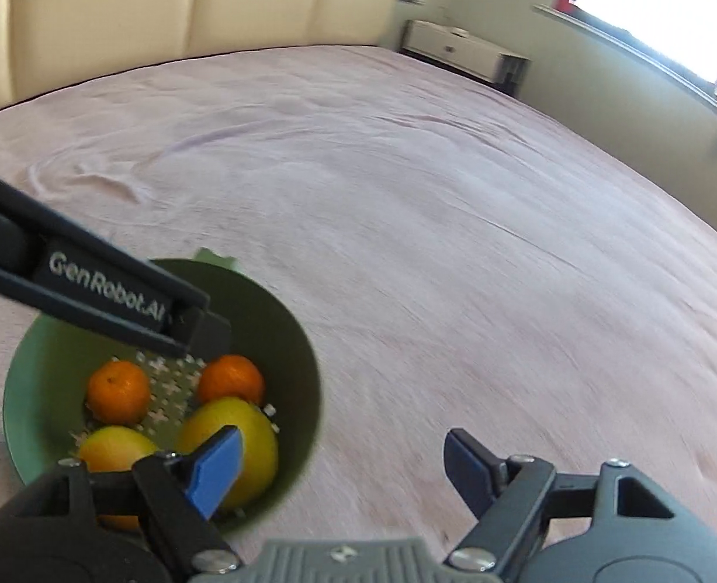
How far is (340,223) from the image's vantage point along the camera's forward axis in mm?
522

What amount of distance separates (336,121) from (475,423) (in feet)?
2.055

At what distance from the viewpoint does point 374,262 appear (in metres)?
0.478

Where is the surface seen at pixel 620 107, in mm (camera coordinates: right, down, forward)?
(1239, -903, 1688)

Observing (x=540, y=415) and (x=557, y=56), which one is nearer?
(x=540, y=415)

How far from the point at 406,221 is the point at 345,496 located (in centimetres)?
37.0

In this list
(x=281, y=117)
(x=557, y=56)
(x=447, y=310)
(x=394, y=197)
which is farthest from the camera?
(x=557, y=56)

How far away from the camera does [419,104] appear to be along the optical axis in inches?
39.73

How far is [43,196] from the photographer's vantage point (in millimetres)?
443

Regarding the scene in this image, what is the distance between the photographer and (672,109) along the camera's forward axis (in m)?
1.532

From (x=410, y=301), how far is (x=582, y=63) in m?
1.980

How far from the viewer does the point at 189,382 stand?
0.314 meters

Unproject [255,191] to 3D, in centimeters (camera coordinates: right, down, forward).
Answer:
(-12.8, -12.7, 53.4)

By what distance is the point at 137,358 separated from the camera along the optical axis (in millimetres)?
311

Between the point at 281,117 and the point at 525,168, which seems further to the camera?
the point at 525,168

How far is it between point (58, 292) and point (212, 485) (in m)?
0.059

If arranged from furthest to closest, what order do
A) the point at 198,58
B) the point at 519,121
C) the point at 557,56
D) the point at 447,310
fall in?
the point at 557,56 → the point at 519,121 → the point at 198,58 → the point at 447,310

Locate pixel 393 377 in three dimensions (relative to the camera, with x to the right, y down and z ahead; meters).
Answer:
(0.030, 0.072, 0.364)

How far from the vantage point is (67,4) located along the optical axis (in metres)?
0.617

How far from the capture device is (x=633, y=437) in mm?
366

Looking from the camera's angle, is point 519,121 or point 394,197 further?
point 519,121

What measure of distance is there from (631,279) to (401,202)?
0.395m

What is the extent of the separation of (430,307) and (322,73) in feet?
2.820
